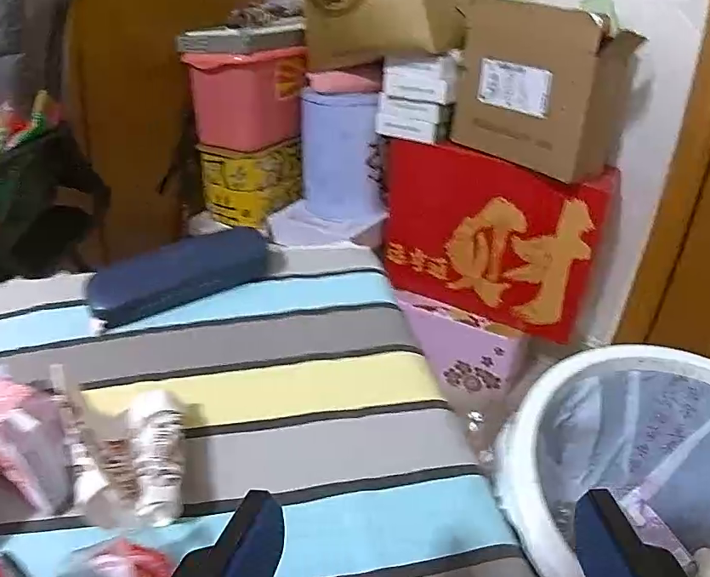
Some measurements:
the spot at (133, 496) camera distance ... 20 centimetres
point-to-point distance the spot at (486, 302)–the spot at (68, 328) ... 75 centimetres
depth difference (the spot at (315, 208) farther than the spot at (68, 328)) ... 71 centimetres
measured depth of the spot at (508, 375) ... 95 centimetres
